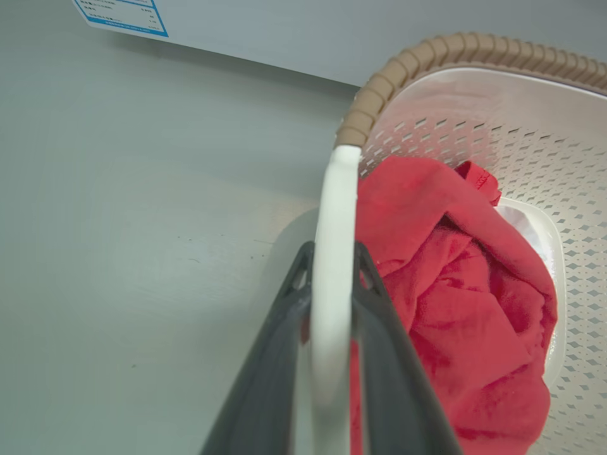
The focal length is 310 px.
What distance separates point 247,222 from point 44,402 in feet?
0.607

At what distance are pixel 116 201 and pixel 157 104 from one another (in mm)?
83

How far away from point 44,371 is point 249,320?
141 mm

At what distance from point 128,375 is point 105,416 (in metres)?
0.030

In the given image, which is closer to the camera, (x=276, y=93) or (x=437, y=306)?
(x=437, y=306)

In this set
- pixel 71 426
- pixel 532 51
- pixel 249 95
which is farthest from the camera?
pixel 249 95

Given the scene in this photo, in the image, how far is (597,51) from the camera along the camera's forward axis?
0.645ft

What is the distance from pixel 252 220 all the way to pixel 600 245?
288 millimetres

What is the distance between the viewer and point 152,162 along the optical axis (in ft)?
0.815

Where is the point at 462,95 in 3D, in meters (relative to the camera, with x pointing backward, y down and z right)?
(-0.143, -0.063, 0.076)

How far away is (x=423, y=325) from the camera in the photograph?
126 mm

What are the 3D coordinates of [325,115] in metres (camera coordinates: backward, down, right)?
(-0.277, -0.099, 0.020)

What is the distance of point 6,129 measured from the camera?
234mm

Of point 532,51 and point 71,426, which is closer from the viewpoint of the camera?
point 532,51

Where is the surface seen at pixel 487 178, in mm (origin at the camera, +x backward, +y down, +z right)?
(-209, -35, 130)

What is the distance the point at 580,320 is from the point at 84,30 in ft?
1.562

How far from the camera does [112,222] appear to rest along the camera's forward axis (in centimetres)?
23.6

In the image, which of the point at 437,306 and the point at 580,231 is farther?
the point at 580,231

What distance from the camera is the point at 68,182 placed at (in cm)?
23.5

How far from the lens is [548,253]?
0.844ft

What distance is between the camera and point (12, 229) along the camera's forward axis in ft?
0.735

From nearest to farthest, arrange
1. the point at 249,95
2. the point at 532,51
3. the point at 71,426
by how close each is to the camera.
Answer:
the point at 532,51, the point at 71,426, the point at 249,95

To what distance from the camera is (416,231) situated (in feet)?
0.404
